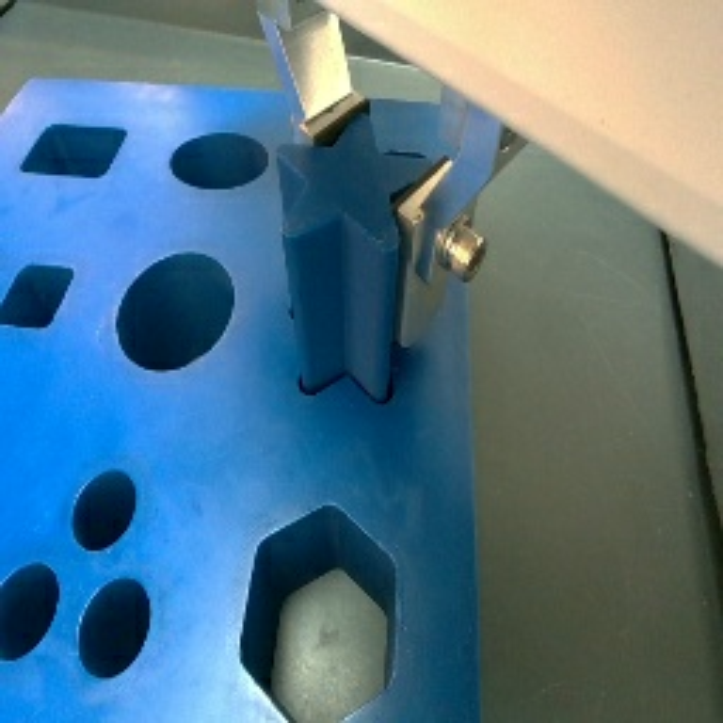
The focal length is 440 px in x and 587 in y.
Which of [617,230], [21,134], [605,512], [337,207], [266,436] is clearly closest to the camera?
[337,207]

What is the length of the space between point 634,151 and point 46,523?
0.156 meters

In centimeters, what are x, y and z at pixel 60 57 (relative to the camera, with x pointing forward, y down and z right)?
(33.7, -17.6, -22.6)

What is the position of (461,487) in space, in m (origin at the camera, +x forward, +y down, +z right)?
(0.133, 0.029, 0.033)

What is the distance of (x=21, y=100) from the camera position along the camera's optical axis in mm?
213

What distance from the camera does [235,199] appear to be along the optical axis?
0.190 meters

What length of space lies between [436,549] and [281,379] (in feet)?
0.212

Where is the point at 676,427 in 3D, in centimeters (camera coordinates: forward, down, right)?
(19.5, 2.2, 14.4)

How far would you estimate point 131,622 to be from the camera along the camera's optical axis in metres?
0.126

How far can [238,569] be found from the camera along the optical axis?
0.123 m

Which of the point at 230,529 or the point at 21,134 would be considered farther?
the point at 21,134

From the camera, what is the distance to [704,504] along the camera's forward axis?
18.0 cm

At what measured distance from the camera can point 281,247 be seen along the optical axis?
17.7cm

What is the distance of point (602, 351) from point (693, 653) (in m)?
0.100

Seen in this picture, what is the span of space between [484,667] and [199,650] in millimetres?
99

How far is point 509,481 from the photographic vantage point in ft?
0.607

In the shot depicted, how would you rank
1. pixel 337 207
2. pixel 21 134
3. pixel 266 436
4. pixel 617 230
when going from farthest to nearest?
pixel 617 230
pixel 21 134
pixel 266 436
pixel 337 207

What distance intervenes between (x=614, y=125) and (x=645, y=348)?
186 mm

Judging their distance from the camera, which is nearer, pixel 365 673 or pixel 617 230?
pixel 365 673

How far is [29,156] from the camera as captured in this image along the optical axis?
0.197 metres

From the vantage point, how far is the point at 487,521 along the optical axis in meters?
0.178

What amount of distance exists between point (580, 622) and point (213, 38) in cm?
37.9
